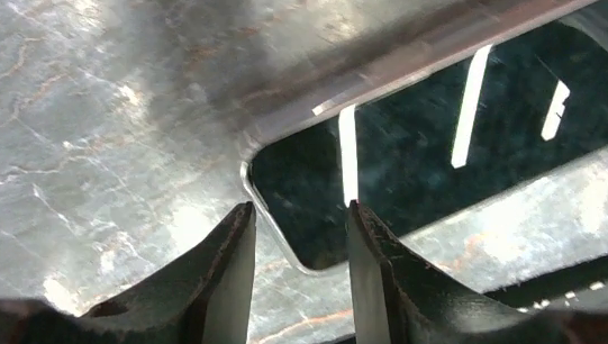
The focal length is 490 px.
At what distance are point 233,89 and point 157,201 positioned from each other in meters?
0.048

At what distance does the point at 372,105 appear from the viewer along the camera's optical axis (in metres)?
0.146

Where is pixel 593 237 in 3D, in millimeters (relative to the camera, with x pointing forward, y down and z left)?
(232, 32, -139)

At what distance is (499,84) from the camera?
0.151 meters

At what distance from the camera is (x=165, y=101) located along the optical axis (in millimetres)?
144

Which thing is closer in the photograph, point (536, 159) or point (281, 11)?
point (281, 11)

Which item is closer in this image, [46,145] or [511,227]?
[46,145]

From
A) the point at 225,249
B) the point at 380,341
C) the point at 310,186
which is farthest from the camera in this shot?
the point at 310,186

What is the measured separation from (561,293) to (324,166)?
0.569 ft

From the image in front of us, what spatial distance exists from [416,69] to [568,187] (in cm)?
10.9

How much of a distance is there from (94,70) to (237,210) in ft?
0.182

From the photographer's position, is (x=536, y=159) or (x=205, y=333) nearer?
(x=205, y=333)

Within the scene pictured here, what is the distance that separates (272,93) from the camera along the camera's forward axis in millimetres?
150

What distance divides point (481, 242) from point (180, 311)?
0.173m

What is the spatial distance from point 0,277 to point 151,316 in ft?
0.427

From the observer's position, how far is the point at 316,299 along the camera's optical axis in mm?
213

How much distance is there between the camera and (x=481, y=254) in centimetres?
22.0

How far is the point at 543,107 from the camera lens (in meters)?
0.161

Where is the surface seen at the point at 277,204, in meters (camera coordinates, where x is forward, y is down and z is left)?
(0.163, 0.011, 0.009)

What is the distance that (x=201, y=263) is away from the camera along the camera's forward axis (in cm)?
9.7

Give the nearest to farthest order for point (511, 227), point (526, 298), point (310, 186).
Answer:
point (310, 186), point (511, 227), point (526, 298)

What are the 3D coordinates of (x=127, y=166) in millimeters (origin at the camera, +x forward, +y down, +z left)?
(154, -2, 56)

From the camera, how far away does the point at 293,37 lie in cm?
14.1
